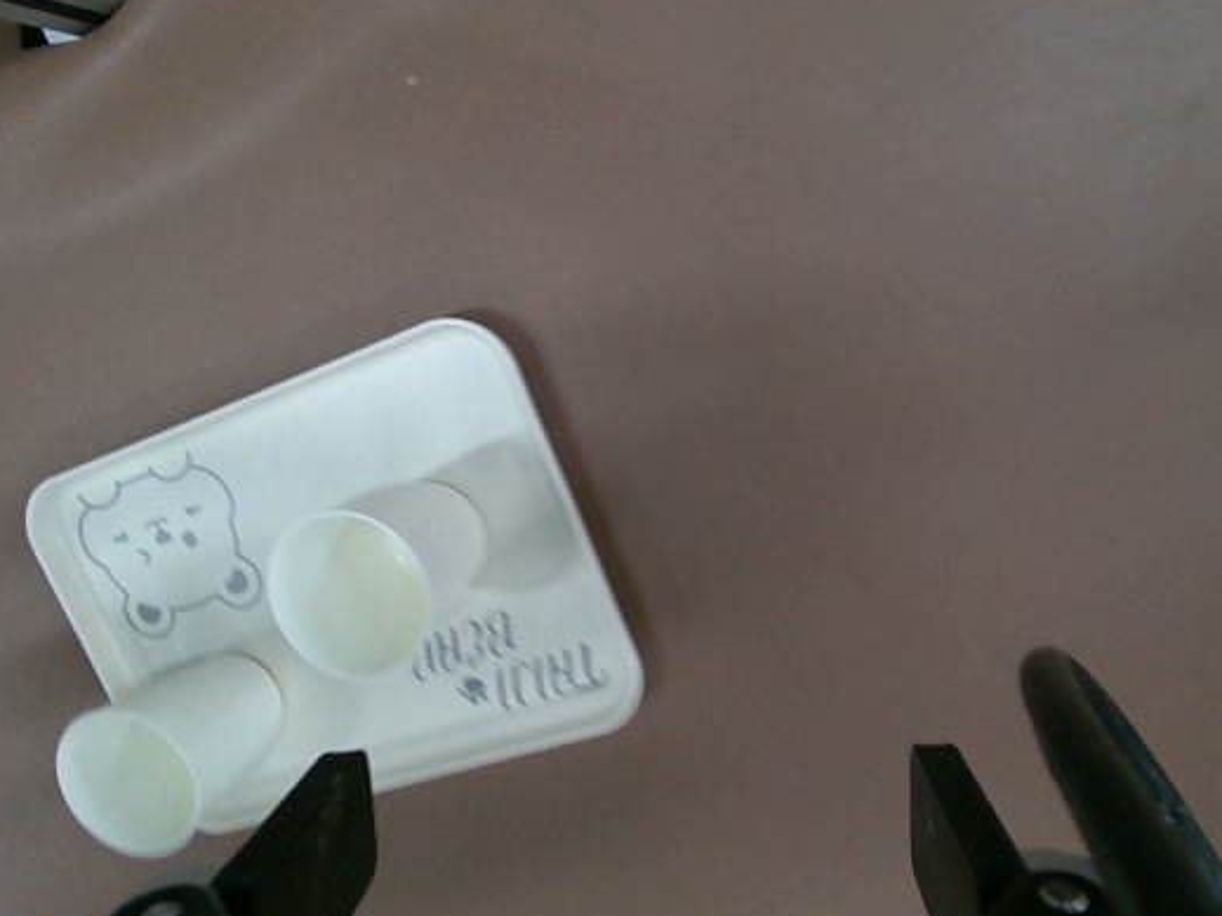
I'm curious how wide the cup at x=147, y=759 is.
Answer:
0.069 m
